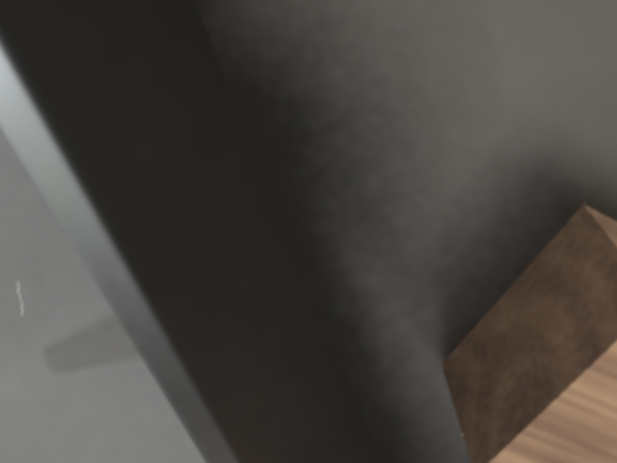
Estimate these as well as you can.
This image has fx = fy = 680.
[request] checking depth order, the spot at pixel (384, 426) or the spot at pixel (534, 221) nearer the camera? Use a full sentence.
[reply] Comparing the spot at pixel (384, 426) and the spot at pixel (534, 221), the smaller distance from the camera belongs to the spot at pixel (534, 221).
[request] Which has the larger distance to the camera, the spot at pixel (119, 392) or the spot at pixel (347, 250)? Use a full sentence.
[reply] Ranking the spot at pixel (119, 392) and the spot at pixel (347, 250) by depth, the farther comes out as the spot at pixel (119, 392).
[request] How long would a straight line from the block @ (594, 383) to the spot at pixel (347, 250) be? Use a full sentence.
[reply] The estimated distance from the spot at pixel (347, 250) to the block @ (594, 383) is 4.4 cm.
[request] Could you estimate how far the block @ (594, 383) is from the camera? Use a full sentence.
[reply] The z-distance from the camera to the block @ (594, 383) is 10.6 cm.
